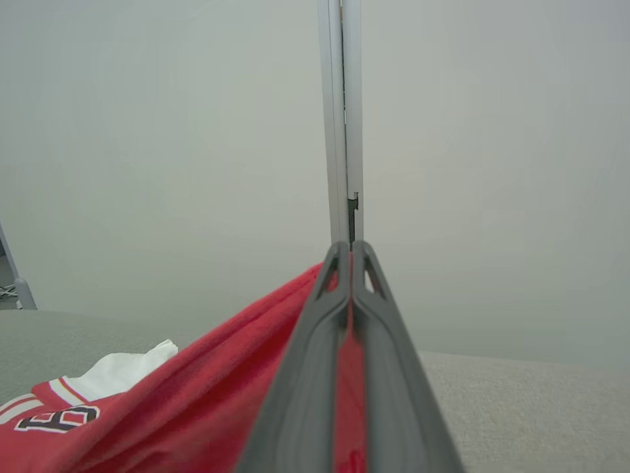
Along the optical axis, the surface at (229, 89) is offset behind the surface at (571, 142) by 167mm.
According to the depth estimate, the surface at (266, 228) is 718mm from the camera.
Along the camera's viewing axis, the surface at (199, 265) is 809mm out.
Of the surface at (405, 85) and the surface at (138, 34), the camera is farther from the surface at (138, 34).
